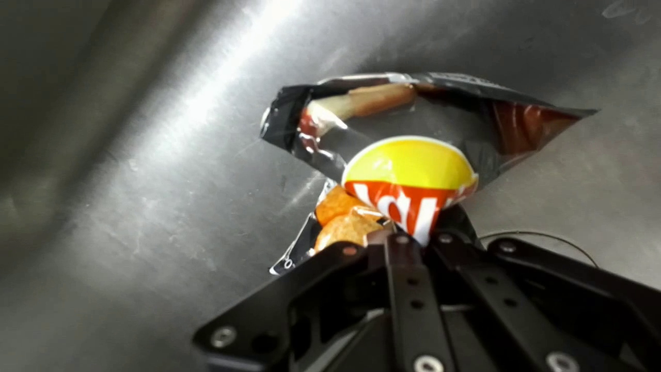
camera depth of the point at <377, 31> ... 0.184 m
camera depth of the glossy chip bag at <408, 160> ... 0.126 m
range the point at <574, 218> to the glossy chip bag at <408, 160> ... 0.151 m
camera proximity the point at <248, 242> vs the point at <641, 32> ... the point at <641, 32>
